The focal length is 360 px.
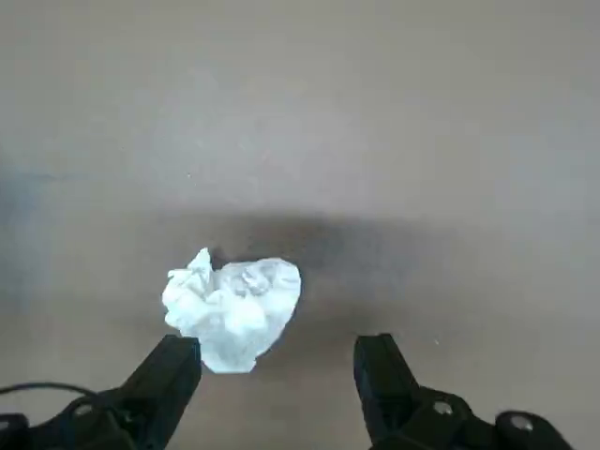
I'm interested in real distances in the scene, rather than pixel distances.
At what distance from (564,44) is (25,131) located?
346 mm

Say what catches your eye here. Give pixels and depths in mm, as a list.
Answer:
- used tissue (232, 311): 225 mm

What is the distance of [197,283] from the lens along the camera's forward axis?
0.221 meters

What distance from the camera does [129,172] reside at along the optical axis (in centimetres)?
22.8

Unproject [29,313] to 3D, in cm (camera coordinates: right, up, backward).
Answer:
(-17.8, -5.5, -23.4)

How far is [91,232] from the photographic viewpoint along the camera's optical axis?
23.0 cm

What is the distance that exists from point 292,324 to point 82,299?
0.138 m

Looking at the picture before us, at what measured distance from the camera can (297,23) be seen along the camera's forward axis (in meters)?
0.223

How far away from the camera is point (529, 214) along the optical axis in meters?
0.242

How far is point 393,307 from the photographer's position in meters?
0.244

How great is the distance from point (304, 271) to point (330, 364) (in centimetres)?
6.7

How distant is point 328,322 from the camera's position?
24.3 centimetres

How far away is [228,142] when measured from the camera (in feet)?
0.750

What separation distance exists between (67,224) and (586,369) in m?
0.367

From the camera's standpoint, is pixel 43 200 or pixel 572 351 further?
pixel 572 351

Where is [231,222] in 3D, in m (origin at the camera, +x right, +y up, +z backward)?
(-0.046, 0.004, -0.233)
